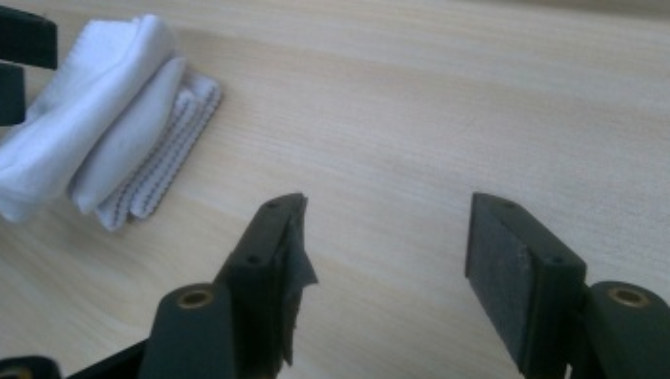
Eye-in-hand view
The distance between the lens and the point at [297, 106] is 181mm.
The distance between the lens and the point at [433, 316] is 139mm.
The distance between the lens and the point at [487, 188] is 143mm.
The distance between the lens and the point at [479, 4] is 162mm.
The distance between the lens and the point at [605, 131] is 134mm.
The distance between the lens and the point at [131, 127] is 176mm.
